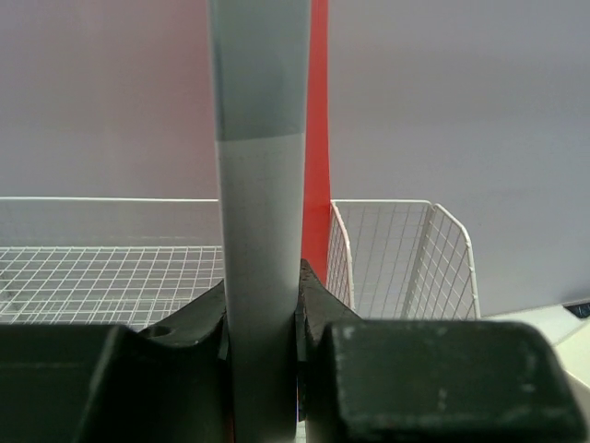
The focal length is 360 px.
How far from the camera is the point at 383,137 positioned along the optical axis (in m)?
0.373

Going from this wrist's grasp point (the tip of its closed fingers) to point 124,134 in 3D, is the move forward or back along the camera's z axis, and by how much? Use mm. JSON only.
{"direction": "forward", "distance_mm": 159}

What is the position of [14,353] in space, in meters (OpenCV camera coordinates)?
(-0.025, 0.012, 0.033)

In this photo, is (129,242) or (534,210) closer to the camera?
(129,242)

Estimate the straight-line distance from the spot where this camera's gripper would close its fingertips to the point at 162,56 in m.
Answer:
0.226

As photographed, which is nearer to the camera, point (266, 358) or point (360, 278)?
point (266, 358)

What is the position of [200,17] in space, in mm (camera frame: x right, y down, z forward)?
(-69, -163, 281)

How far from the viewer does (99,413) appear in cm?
3.6

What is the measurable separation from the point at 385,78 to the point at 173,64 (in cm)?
19.4

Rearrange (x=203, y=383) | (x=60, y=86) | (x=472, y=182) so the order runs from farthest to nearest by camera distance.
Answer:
(x=472, y=182), (x=60, y=86), (x=203, y=383)

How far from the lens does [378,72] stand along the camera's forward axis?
1.113 ft

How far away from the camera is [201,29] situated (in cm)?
28.6

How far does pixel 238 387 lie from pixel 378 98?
32.7cm

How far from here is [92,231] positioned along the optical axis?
339 mm

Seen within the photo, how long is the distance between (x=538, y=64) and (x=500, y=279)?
302 millimetres

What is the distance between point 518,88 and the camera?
0.387m

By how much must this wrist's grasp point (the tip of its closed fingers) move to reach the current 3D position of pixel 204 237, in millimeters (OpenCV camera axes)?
(-81, -4, 224)

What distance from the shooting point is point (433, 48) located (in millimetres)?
342

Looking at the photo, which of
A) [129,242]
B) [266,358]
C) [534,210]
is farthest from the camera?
[534,210]

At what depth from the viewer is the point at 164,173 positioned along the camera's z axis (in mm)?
333

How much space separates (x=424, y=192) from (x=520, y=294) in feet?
0.975

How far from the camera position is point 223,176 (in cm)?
6.9

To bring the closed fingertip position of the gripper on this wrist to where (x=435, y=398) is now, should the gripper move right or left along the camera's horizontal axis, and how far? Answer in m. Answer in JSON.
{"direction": "right", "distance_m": 0.018}

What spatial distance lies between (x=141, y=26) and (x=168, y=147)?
0.314ft

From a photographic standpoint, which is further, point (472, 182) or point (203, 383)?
point (472, 182)

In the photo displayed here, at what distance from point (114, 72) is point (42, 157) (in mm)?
95

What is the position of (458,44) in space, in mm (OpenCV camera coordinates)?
(165, -174, 346)
